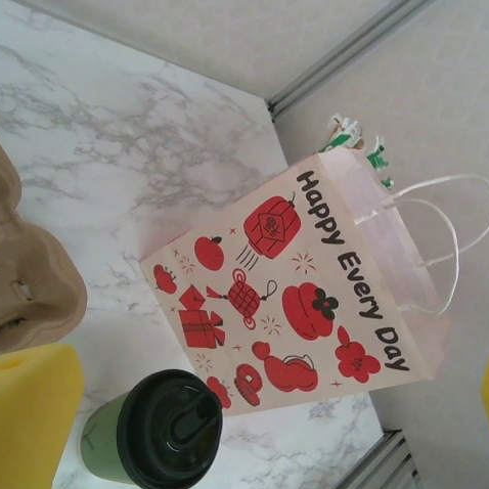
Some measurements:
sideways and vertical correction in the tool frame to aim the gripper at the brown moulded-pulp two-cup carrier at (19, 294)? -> left by 23.2 cm, down by 13.7 cm
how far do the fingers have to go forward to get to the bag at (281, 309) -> roughly 23.4 cm
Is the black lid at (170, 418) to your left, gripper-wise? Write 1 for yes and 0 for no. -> 1
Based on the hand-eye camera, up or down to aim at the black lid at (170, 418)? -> down
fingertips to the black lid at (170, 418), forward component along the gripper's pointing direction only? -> roughly 12.4 cm
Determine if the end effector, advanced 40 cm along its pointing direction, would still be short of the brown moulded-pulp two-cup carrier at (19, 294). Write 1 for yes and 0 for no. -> 0
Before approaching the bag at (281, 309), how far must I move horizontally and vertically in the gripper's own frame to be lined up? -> left by 0.2 cm, down by 17.0 cm
